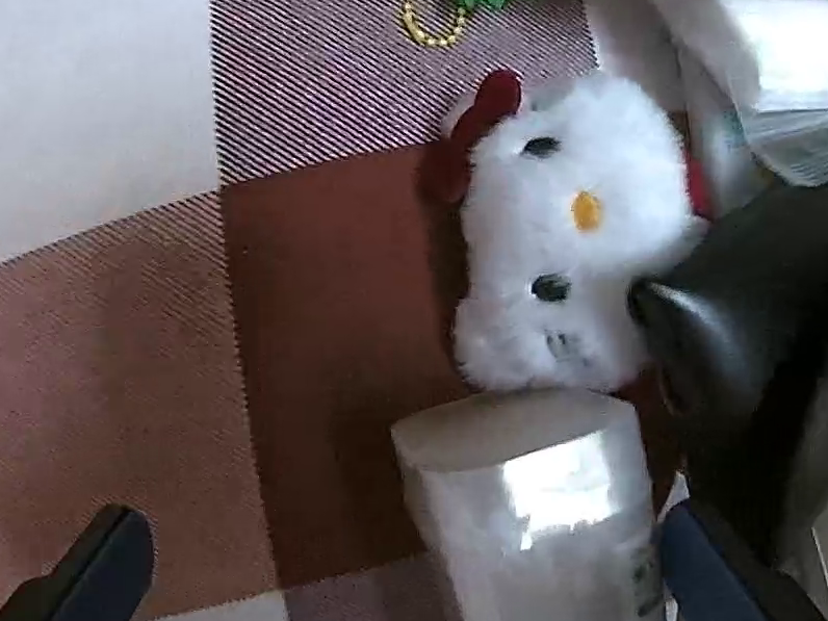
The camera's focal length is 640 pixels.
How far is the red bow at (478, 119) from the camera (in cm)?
13.7
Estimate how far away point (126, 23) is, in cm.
12.1
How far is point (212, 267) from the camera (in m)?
0.126
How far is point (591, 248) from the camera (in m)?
0.118
